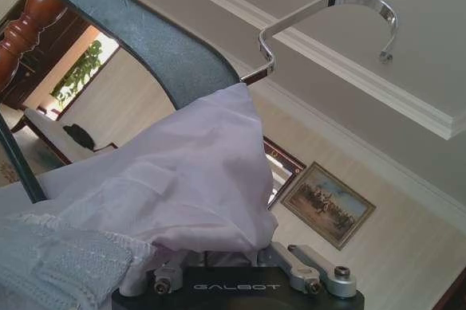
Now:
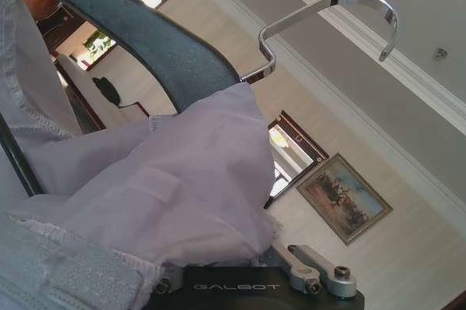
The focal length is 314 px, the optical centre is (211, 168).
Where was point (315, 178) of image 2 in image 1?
[297, 189]
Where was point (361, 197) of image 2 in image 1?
[344, 200]
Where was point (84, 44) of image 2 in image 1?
[51, 93]
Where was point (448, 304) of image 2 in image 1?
[446, 291]
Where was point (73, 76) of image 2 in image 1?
[42, 127]
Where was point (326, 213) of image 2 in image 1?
[314, 221]
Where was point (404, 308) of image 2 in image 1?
[406, 303]
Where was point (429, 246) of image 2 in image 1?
[417, 237]
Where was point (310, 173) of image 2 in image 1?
[291, 185]
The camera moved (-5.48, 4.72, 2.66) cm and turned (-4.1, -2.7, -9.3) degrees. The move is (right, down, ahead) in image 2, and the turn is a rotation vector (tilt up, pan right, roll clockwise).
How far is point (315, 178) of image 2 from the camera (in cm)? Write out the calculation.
In image 1: (297, 189)
Lens distortion: small
With the camera's turn undone = (297, 189) rotated by (4.1, 2.7, 9.3) degrees = (310, 182)
Shift in x = 310 - 315 = -5 px, too small to triangulate
Estimated depth ≈ 349.8 cm
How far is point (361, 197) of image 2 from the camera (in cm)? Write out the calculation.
In image 1: (344, 200)
Lens distortion: small
With the camera's turn undone = (344, 200) rotated by (4.1, 2.7, 9.3) degrees = (355, 200)
Shift in x = 355 - 361 = -6 px, too small to triangulate
Estimated depth ≈ 335.5 cm
